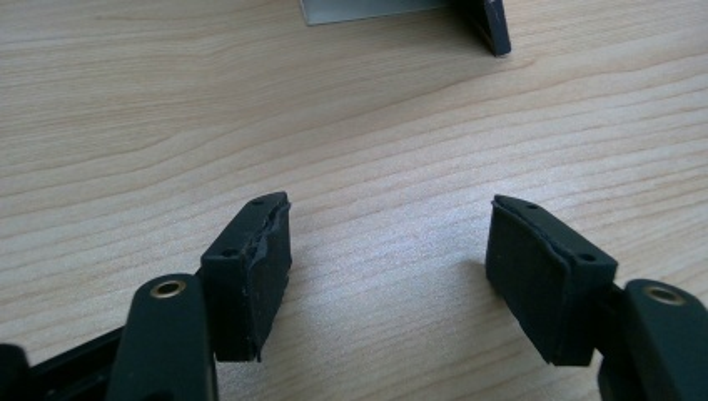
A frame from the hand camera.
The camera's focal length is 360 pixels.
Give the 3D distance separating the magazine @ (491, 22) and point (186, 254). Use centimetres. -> 14.5
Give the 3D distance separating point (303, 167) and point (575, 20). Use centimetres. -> 16.0
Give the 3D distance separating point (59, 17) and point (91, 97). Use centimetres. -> 7.0
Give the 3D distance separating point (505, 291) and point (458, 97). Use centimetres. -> 8.9
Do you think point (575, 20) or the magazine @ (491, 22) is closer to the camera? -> magazine @ (491, 22)
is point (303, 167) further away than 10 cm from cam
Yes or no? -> yes
